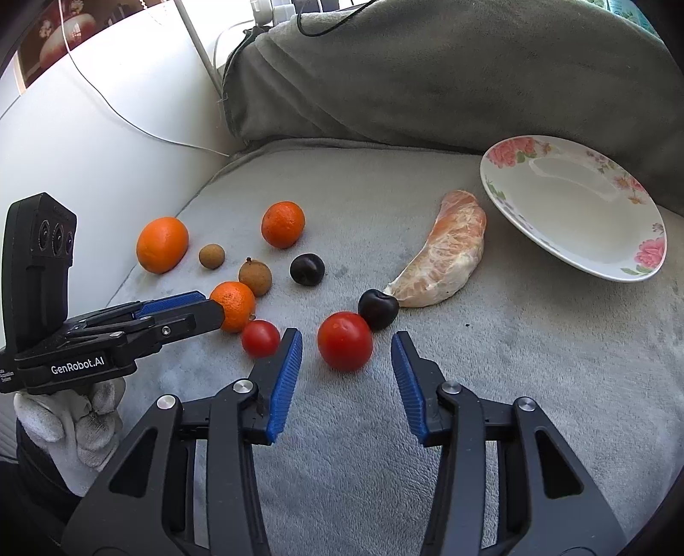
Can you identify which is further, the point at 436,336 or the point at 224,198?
the point at 224,198

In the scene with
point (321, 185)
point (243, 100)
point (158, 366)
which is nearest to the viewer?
point (158, 366)

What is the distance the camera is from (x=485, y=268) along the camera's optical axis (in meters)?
0.156

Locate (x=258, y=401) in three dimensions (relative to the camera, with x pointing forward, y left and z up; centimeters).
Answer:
(7.1, 2.6, -4.0)

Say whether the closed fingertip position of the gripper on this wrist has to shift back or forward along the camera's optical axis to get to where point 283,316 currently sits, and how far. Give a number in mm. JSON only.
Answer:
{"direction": "forward", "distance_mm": 51}

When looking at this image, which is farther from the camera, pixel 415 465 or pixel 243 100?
pixel 243 100

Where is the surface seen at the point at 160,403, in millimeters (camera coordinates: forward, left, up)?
(59, 57, -41)

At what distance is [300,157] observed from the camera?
1.134 feet

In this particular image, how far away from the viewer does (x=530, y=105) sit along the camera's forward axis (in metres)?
0.164

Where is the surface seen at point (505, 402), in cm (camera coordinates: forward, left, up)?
(10.2, -8.1, -6.6)

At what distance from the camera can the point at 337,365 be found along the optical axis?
13.1 centimetres

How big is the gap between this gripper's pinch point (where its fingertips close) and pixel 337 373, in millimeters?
24

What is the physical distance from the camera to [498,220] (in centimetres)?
17.6

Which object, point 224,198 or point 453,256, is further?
point 224,198

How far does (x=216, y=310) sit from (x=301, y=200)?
0.528 feet

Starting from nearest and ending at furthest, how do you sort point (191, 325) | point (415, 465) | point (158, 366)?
1. point (415, 465)
2. point (191, 325)
3. point (158, 366)

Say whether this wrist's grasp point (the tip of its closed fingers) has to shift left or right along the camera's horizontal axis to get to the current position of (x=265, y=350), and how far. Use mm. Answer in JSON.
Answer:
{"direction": "left", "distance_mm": 48}

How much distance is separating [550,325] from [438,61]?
0.756 feet

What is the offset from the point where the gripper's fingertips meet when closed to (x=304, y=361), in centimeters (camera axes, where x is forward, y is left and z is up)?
(2.2, 2.5, -1.8)

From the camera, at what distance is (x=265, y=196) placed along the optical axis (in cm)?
30.1

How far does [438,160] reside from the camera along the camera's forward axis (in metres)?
0.246

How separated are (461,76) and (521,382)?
24.6 cm

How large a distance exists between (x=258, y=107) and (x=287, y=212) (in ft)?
0.856

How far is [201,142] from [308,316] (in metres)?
0.404

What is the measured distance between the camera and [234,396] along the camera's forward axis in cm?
6.9

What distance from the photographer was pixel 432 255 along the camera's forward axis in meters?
0.153

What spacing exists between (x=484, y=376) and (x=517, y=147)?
205 mm
